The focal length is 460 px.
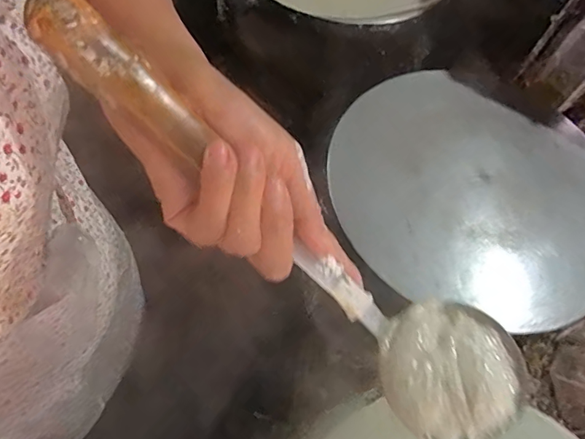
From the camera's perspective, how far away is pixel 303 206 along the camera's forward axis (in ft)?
0.85

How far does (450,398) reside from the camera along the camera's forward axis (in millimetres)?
297

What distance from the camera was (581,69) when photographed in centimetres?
75.7

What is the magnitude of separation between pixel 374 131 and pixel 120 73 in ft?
1.45

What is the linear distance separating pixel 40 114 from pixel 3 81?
2.7cm

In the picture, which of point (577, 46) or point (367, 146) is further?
point (577, 46)

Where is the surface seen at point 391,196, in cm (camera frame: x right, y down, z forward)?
(12.2, -2.8, 57.3)

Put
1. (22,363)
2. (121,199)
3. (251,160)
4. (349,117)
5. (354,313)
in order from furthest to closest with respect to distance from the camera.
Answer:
(349,117)
(121,199)
(22,363)
(354,313)
(251,160)

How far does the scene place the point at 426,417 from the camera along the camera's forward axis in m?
0.29

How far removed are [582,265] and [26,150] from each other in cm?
57.0

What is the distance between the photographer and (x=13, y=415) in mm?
432

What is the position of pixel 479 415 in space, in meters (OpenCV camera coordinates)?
(0.119, 0.125, 0.295)

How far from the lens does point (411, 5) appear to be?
2.541 feet

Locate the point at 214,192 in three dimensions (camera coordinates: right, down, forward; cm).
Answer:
(-3.8, -1.3, 22.6)

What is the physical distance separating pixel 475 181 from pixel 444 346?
0.33 metres

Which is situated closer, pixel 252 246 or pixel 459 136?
pixel 252 246

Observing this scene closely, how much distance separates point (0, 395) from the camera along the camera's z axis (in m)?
0.41

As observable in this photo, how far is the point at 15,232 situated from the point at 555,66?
2.734 ft

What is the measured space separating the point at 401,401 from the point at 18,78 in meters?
0.29

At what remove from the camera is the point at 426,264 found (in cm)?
53.2

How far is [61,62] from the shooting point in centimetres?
19.5

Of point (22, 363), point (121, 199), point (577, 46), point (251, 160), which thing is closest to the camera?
point (251, 160)
